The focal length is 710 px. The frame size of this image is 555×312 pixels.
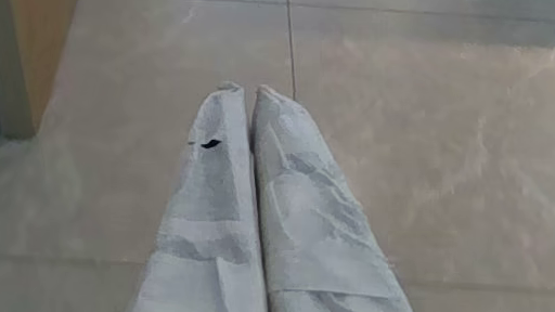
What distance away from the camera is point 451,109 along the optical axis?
119.3 centimetres

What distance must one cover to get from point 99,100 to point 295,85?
0.32 metres

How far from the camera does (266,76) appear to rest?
1186 mm

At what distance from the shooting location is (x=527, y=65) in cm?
130.1

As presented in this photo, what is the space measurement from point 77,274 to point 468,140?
25.11 inches

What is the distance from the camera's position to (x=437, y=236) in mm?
1007

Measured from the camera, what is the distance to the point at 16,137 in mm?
1020

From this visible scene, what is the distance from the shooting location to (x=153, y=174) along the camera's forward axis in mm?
1010

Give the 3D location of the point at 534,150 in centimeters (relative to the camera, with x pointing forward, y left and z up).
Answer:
(115.1, -39.1, 1.0)

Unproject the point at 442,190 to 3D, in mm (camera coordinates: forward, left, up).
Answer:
(1067, -234, -49)

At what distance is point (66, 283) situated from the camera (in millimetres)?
867

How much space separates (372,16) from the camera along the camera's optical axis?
53.32 inches

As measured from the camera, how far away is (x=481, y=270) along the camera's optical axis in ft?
3.20

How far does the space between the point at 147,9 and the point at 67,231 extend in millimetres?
527

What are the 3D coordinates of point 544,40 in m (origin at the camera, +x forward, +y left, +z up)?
(1.360, -0.480, 0.212)
